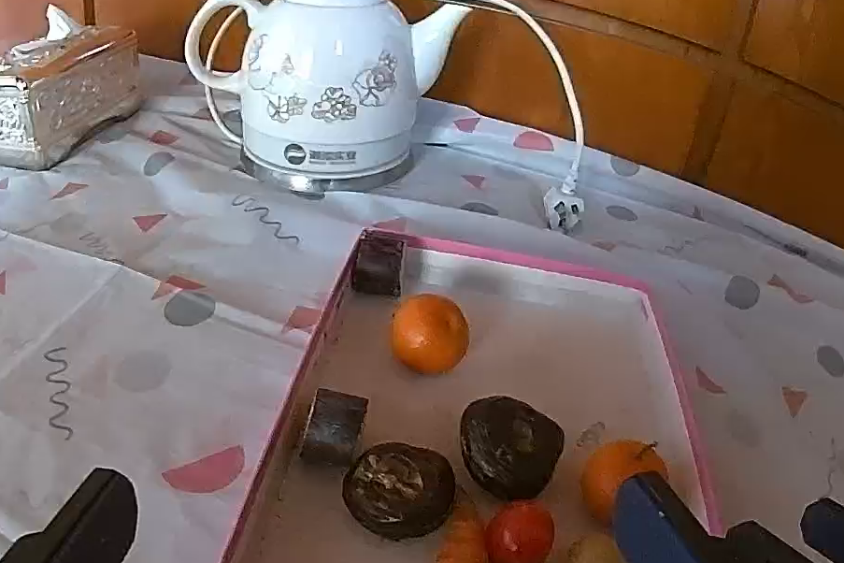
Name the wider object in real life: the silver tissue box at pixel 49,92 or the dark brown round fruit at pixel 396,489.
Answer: The silver tissue box.
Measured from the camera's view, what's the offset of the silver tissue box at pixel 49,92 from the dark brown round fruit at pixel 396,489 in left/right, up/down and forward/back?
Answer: 0.304 m left, 0.262 m up, 0.226 m forward.
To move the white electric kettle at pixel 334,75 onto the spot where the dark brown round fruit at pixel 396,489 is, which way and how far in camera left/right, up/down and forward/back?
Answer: 0.038 m right, 0.237 m down, 0.186 m back.
